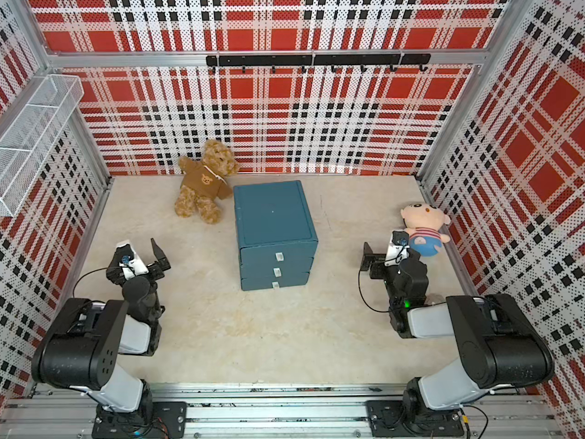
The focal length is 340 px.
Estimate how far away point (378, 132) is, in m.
1.16
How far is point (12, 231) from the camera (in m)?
0.80
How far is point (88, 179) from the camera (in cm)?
119.3
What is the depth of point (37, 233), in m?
0.90
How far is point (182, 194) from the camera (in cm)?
108.3
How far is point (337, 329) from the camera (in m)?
0.89
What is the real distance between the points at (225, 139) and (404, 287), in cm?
74.2
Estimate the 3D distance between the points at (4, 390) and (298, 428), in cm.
67.1
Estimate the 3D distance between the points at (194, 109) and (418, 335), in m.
0.86
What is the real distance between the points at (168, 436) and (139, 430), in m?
0.08
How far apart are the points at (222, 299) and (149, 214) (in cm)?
40.2
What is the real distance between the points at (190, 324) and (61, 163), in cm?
61.5
